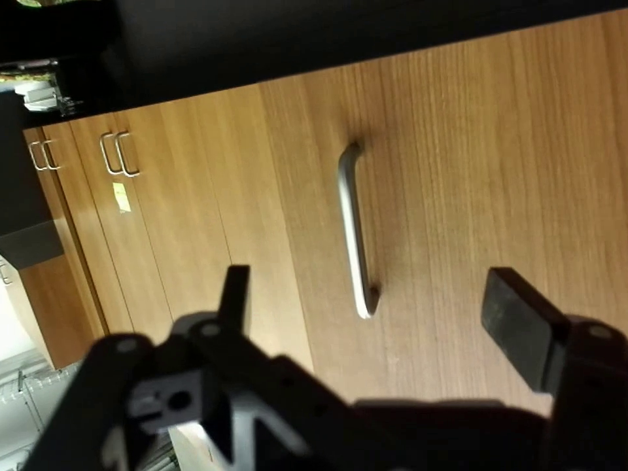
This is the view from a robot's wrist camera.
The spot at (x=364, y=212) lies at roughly 23.6 inches from the camera.
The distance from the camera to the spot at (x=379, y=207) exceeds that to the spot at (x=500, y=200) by 4.3 inches.
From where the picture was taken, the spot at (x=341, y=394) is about 30.4 inches away.
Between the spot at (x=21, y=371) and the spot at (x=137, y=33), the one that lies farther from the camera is the spot at (x=21, y=371).
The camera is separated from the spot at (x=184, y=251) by 40.0 inches.
